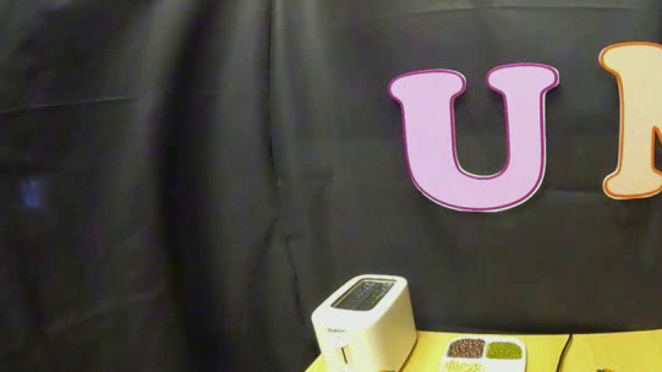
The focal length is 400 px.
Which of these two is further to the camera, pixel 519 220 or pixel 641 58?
pixel 519 220

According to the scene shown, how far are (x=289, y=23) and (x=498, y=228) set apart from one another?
0.666 meters

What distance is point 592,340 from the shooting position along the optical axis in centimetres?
57.0

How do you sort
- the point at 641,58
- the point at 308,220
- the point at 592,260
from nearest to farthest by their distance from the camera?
the point at 641,58 → the point at 592,260 → the point at 308,220

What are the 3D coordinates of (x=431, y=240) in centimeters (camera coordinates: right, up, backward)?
(18.9, -11.8, -72.1)

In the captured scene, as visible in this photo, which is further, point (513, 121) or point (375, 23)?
point (375, 23)

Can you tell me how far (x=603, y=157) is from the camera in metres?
0.525

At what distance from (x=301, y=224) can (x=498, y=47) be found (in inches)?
22.45

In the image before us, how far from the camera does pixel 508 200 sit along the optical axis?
24.66 inches

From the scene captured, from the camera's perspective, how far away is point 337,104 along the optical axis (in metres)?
0.776

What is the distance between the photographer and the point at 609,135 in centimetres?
51.3

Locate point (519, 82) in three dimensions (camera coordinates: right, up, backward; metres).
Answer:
(0.301, 0.203, -0.578)

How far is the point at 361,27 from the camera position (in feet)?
2.378

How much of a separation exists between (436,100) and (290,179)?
36.8cm

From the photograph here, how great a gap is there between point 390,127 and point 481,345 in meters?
0.500

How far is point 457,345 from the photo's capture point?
66.4 centimetres

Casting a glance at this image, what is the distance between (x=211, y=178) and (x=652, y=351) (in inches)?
37.17

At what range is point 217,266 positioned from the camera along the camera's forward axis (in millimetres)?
786

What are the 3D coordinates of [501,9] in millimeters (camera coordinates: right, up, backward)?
(263, 358, -574)

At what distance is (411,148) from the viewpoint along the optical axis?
0.706 meters

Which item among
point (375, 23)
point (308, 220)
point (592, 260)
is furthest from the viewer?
point (308, 220)

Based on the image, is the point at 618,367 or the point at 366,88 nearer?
the point at 618,367

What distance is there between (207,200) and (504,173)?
583mm
